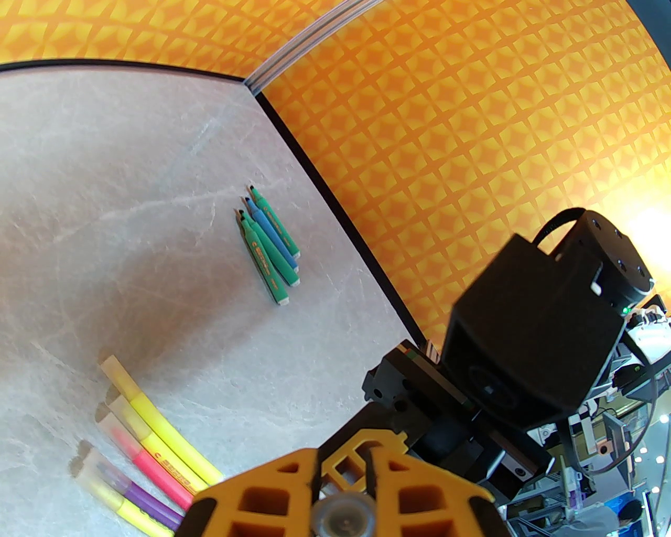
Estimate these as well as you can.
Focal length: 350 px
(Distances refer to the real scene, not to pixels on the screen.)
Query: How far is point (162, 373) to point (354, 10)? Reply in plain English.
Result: roughly 73.7 cm
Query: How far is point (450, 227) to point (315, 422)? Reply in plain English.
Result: roughly 49.8 cm
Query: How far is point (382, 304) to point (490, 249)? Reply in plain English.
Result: roughly 26.2 cm
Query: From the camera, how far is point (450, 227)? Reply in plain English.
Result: 70.1 cm, roughly.
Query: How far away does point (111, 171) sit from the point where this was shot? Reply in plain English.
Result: Maybe 29.2 cm.
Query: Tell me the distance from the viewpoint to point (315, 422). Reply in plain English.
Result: 37.8 cm.
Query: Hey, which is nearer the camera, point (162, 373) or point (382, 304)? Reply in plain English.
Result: That would be point (162, 373).
